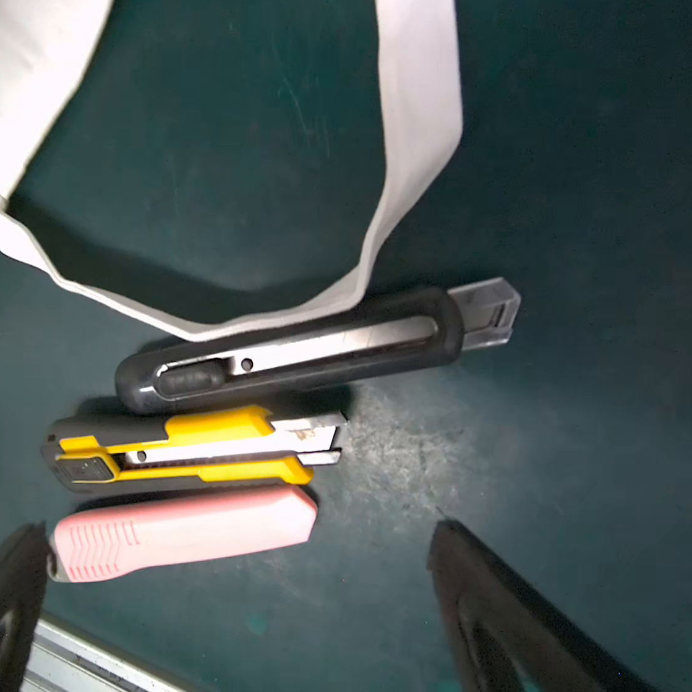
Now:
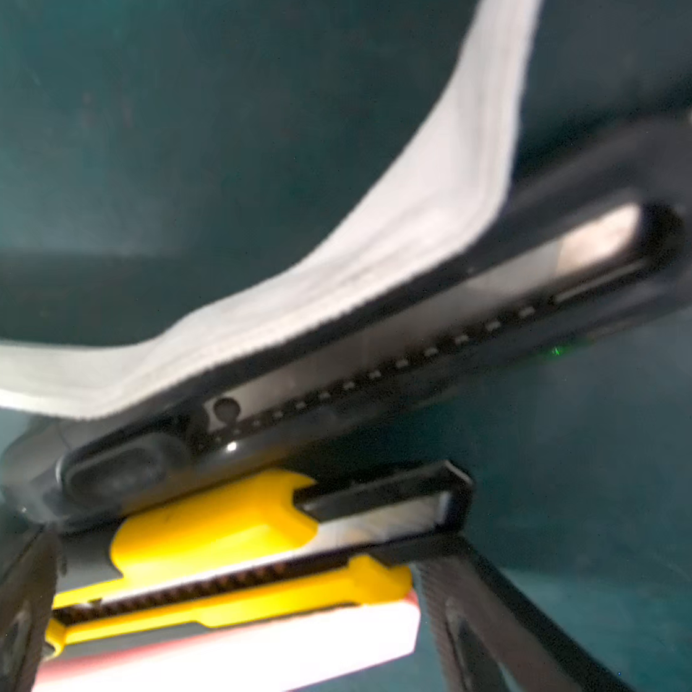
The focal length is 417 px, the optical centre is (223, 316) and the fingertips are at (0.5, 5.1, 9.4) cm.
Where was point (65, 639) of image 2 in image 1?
[120, 475]
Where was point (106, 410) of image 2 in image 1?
[199, 340]
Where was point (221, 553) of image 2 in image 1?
[223, 432]
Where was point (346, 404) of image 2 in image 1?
[301, 372]
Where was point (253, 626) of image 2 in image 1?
[226, 483]
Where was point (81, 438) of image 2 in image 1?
[176, 357]
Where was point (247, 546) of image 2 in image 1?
[236, 431]
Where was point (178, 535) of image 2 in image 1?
[204, 423]
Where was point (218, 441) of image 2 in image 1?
[238, 379]
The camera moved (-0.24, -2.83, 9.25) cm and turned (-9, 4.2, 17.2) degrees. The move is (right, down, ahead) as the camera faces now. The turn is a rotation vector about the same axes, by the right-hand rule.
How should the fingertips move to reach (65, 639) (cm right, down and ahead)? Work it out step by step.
Same point in image 1: (120, 475)
Lens distortion: small
With the camera's turn undone = (120, 475) rotated by (9, -4.2, -17.2) degrees = (134, 433)
Shift in y = 433 - 639 = -206 px
Pixels from centre = 433 - 316 = 117 px
Depth = (focal length · move down - pixels from centre · move ahead) / shift = (417 · (-2.83) - 117 · 9.25) / (-206) = (-1180.11 - 1082.25) / (-206) = -2262.36 / (-206) = 11.0 cm
Right of the camera ≈ -4.2 cm
Down from the camera ≈ 8.0 cm
Offset = (right, down, depth) - fingertips = (-4.2, 8.0, 11.0) - (0.5, 5.1, 9.4) = (-4.7, 2.9, 1.6) cm
Between the fingers? no
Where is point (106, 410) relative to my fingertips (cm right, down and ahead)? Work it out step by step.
Same point in image 1: (199, 340)
Lens distortion: small
With the camera's turn undone = (199, 340) rotated by (9, -4.2, -17.2) degrees = (167, 286)
Shift in y = 286 - 410 = -124 px
Pixels from centre = 286 - 316 = -30 px
Depth = (focal length · move down - pixels from centre · move ahead) / shift = (417 · (-2.83) - (-30) · 9.25) / (-124) = (-1180.11 - (-277.5)) / (-124) = -902.61 / (-124) = 7.3 cm
Right of the camera = (x - centre x) · depth / focal length = (106 - 223) · 7.3 / 417 = -2.0 cm
Down from the camera = (y - centre y) · depth / focal length = (410 - 316) · 7.3 / 417 = 1.6 cm
Offset = (right, down, depth) - fingertips = (-2.0, 1.6, 7.3) - (0.5, 5.1, 9.4) = (-2.5, -3.5, -2.1) cm
Between the fingers? no
